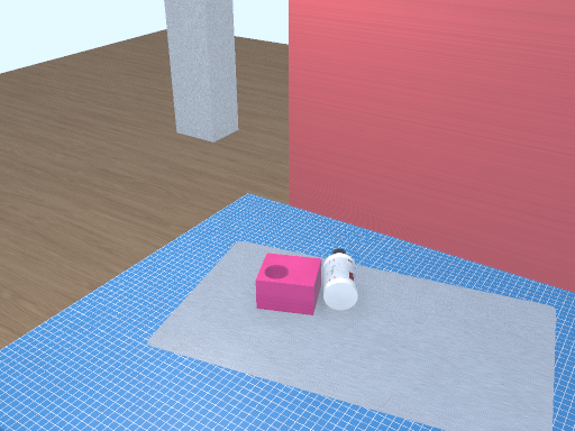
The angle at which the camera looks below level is 29 degrees.
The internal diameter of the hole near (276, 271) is 4.5 cm.
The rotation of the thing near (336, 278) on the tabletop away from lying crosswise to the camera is 87 degrees.
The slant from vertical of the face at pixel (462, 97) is 0 degrees.
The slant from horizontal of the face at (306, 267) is 0 degrees.
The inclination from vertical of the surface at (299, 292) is 0 degrees.
